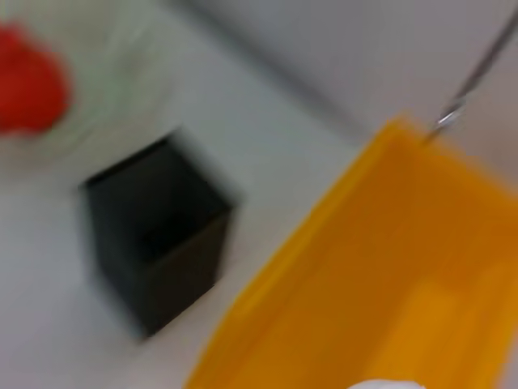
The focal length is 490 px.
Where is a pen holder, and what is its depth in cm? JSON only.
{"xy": [157, 243], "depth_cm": 38.8}
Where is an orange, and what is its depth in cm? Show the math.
Location: (27, 89)
Endpoints: (35, 43), (35, 132)
Size in pixels = 132 − 43 = 89 px
Physical size ≈ 7.5 cm
Distance = focal length × physical size / size in pixels = 490 × 7.5 / 89 = 41.3 cm
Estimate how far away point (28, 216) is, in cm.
39.9
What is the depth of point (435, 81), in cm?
45.3
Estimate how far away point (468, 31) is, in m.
0.41
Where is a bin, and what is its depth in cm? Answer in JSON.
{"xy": [389, 275], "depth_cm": 42.2}
